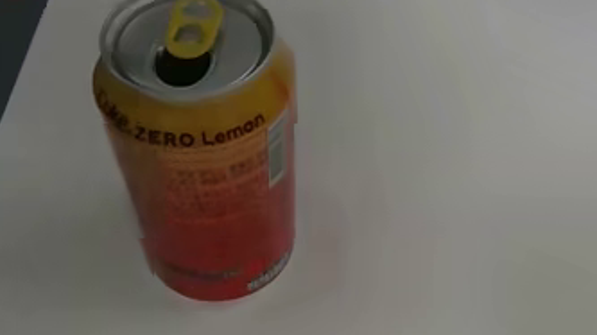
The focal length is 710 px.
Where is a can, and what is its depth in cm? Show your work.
Pixel: (199, 146)
Edges: (112, 141), (293, 141)
Size in pixels = 293 - 112 = 181 px
Physical size: about 6.0 cm
Depth = focal length * physical size / size in pixels = 710 * 6.0 / 181 = 23.5 cm
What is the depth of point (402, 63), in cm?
39.5
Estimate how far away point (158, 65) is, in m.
0.216
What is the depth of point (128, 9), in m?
0.226
